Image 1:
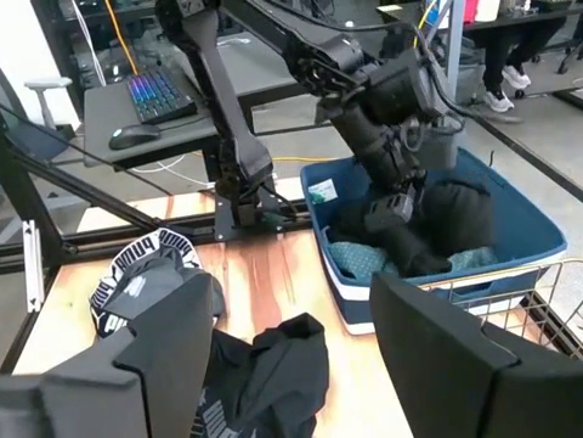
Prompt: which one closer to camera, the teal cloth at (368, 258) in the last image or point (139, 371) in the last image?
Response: point (139, 371) in the last image

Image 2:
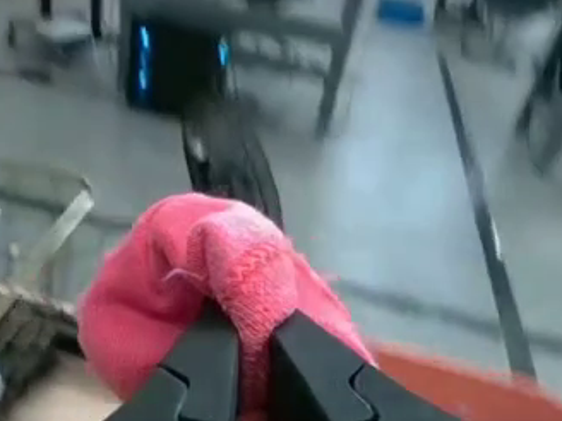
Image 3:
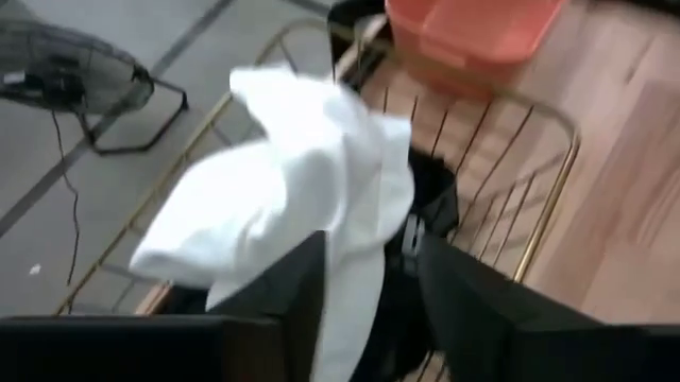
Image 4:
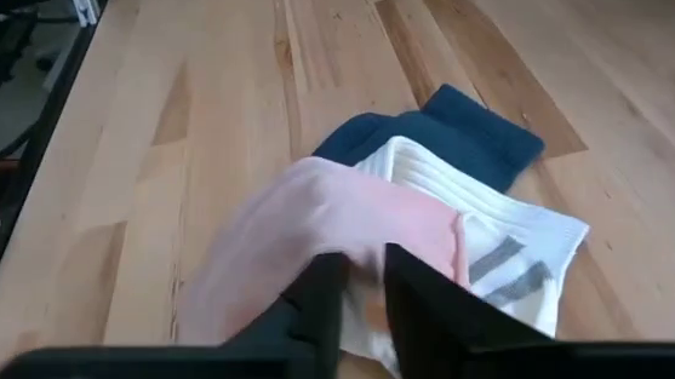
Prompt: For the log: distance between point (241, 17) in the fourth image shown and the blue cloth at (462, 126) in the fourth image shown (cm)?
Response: 30.6 cm

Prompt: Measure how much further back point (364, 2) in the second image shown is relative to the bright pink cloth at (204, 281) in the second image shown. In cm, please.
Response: 279.8 cm

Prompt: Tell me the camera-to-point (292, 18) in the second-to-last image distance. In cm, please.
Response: 159.9 cm

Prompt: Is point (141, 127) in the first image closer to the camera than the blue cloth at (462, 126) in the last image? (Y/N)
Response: N

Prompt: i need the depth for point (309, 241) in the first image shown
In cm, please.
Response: 73.2 cm

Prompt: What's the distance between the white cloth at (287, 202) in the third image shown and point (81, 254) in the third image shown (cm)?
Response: 148.7 cm

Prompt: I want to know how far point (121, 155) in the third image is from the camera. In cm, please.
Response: 142.8 cm

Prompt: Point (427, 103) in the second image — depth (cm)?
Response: 367.7 cm

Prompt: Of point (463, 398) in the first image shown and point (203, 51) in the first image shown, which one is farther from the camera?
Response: point (203, 51) in the first image shown

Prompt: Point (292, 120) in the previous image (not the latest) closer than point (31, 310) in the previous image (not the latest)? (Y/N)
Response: Y

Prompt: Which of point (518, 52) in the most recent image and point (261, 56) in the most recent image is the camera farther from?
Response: point (261, 56) in the most recent image

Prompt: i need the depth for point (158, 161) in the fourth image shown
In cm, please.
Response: 31.8 cm

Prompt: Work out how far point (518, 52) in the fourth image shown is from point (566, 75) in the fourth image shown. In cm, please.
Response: 4.3 cm

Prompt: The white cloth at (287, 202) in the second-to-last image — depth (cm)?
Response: 15.8 cm

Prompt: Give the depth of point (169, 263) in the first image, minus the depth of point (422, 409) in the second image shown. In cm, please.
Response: 57.7 cm

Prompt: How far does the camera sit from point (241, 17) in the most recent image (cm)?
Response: 44.4 cm

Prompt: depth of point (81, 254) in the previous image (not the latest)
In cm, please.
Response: 127.6 cm

